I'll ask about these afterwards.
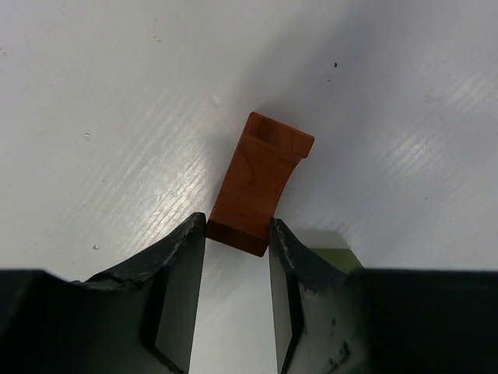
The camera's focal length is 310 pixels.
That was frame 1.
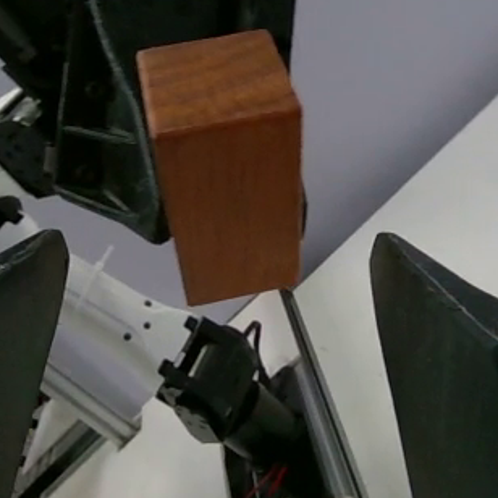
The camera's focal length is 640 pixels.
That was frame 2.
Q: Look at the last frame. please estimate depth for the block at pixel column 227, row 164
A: Around 0.133 metres.
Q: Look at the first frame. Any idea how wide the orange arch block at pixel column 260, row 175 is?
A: Around 0.029 metres.
